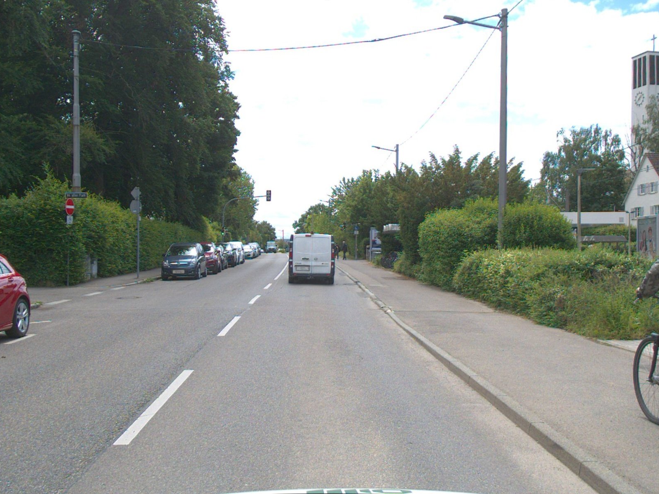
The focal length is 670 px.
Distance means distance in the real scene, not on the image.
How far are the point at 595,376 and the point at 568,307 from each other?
524 centimetres

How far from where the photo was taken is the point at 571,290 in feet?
43.2

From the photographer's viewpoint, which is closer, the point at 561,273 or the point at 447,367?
the point at 447,367

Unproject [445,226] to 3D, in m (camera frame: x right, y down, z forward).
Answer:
(4.22, -0.71, 24.10)

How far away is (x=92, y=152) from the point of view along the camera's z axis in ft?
133

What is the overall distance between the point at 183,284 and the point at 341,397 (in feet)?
67.5

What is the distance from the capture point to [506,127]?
2267 cm

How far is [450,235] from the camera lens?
920 inches

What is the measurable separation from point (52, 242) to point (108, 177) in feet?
90.1

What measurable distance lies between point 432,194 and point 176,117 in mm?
18436

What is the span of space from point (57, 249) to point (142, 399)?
19.3 metres

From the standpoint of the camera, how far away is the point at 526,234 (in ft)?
70.3

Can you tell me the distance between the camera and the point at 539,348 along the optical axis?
32.4 ft

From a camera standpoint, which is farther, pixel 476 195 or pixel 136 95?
pixel 136 95

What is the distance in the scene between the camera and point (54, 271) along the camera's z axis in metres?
24.0

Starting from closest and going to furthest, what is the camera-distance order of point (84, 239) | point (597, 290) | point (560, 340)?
point (560, 340) < point (597, 290) < point (84, 239)

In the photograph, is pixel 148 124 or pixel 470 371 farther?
pixel 148 124

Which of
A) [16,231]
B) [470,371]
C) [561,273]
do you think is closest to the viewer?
[470,371]

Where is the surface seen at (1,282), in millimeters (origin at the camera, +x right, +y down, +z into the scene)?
(-5171, 526, 10428)

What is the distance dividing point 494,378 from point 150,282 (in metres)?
22.6

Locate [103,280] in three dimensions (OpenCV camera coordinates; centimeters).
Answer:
(-905, 129, 2663)

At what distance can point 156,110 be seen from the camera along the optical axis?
133 feet

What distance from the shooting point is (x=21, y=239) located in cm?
2347
